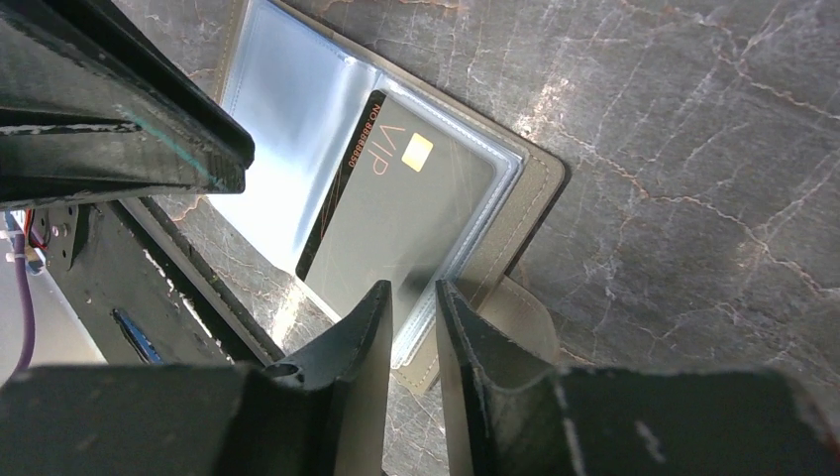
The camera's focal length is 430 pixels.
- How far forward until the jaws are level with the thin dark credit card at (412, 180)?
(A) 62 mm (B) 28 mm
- B
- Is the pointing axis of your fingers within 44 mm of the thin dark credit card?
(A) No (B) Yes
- B
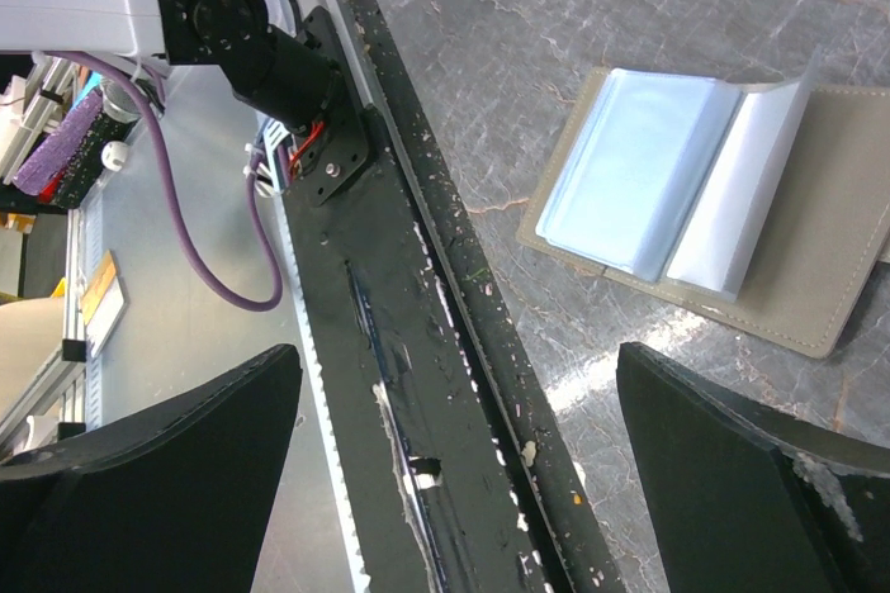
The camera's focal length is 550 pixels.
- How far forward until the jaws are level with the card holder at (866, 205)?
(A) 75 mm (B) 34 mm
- A
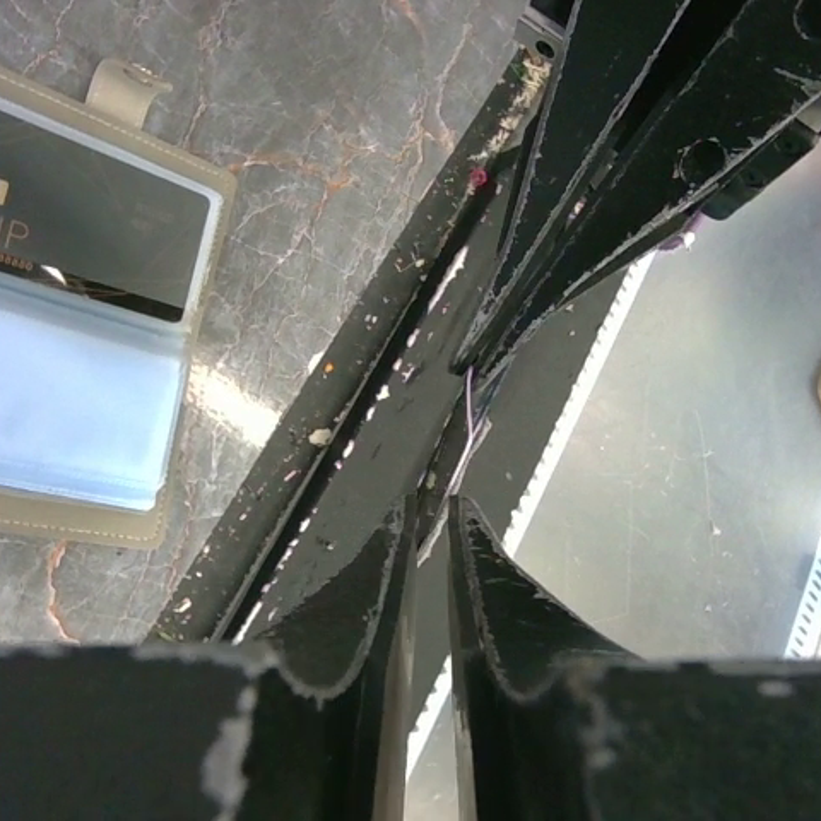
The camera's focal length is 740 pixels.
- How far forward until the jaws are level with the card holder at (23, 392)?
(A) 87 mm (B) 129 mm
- A
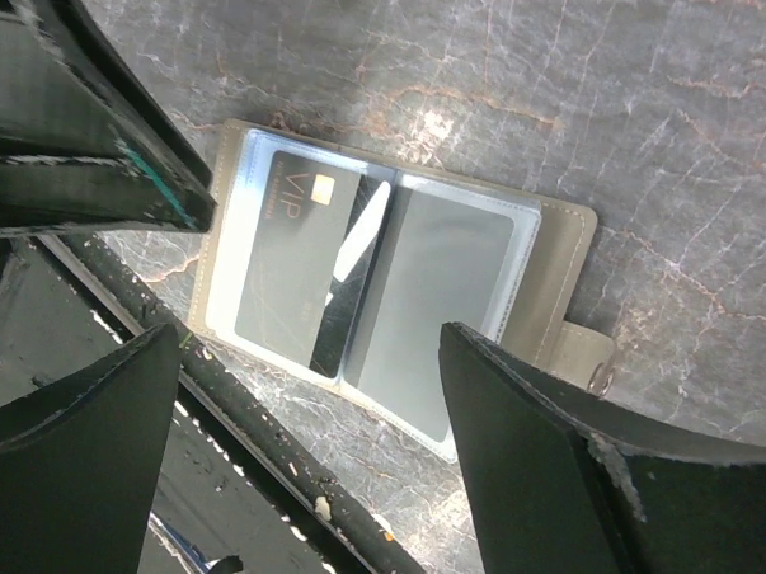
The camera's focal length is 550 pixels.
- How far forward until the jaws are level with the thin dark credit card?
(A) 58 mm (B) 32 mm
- A
